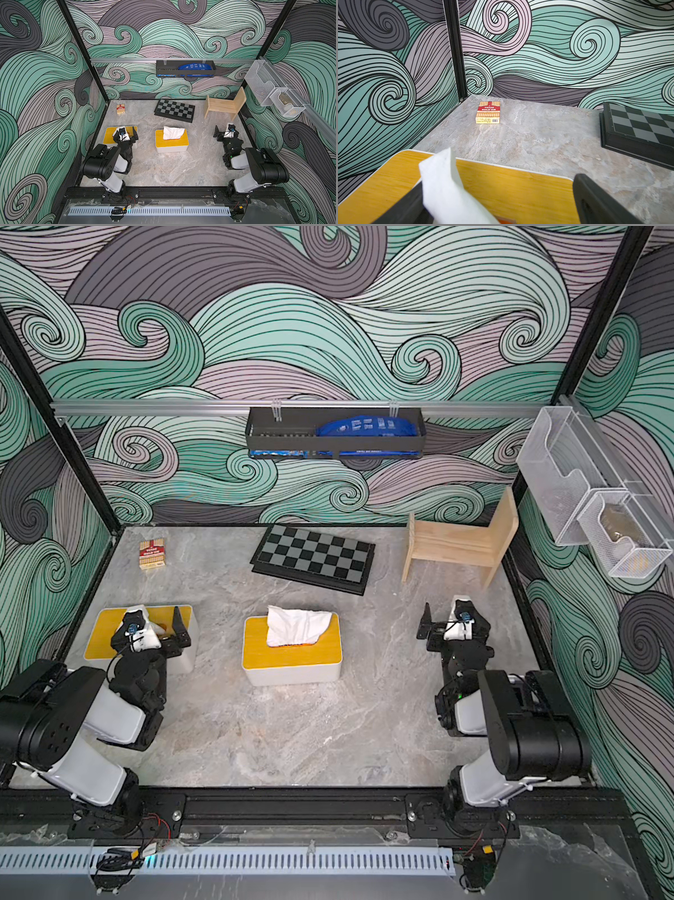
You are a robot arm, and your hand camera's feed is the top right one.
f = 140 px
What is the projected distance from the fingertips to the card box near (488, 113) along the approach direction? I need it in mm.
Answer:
278 mm
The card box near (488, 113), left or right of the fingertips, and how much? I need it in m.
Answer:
0.051 m to the left
